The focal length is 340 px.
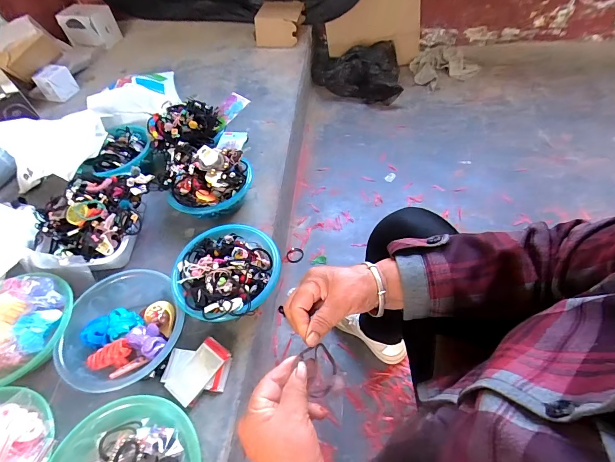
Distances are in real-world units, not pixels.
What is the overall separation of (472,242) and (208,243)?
1.799 feet

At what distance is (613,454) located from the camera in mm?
162

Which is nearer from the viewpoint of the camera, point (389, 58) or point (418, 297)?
point (418, 297)

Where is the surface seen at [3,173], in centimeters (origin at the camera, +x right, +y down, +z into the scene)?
(-92.1, -17.4, 101.7)

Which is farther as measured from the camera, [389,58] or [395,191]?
[389,58]

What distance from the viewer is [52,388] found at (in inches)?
26.25

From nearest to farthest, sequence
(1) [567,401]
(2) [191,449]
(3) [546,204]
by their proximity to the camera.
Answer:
1. (1) [567,401]
2. (2) [191,449]
3. (3) [546,204]

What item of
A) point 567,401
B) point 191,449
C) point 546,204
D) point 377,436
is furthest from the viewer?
point 546,204

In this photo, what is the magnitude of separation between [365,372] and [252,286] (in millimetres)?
359

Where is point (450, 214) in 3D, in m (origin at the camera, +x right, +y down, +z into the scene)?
(0.467, -0.054, 1.095)

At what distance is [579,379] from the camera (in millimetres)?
213

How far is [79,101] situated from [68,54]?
0.768 ft

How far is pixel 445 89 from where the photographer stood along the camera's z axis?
148.6 centimetres

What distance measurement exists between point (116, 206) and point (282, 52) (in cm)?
102.9

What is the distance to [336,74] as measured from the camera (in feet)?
4.86

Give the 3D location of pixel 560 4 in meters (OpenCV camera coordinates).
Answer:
(1.102, -0.985, 1.461)

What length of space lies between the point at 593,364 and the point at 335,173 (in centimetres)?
107.9

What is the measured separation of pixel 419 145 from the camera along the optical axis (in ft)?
4.26

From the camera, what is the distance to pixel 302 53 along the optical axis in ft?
4.85

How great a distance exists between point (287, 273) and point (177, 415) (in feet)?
1.62

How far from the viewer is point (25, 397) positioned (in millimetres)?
572

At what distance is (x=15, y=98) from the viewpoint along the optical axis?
4.042ft

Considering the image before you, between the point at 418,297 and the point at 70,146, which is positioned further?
the point at 70,146
